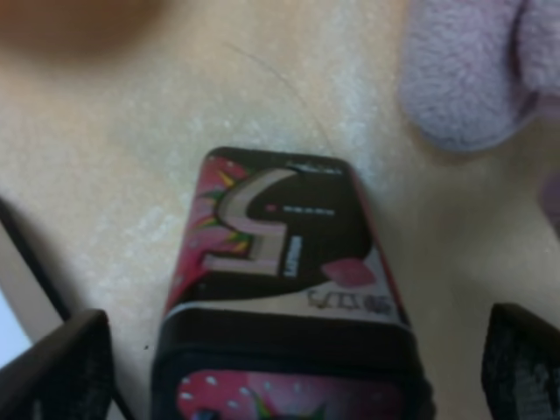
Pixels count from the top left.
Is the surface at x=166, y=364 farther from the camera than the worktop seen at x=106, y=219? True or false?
false
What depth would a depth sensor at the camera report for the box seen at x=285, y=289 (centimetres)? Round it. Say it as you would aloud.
nine centimetres
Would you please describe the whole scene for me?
A small black and pink package with strawberry pictures and a large number 5 lies on a pale beige surface, with dark gripper fingers at the lower edges of the view. A fuzzy, light purple object is at the upper right, and part of a flat, pale object with a dark edge shows at the lower left. There is also a blurry brown shape at the top left, and the picture is slightly out of focus.
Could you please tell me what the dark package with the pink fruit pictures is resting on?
It is resting on a light beige surface.
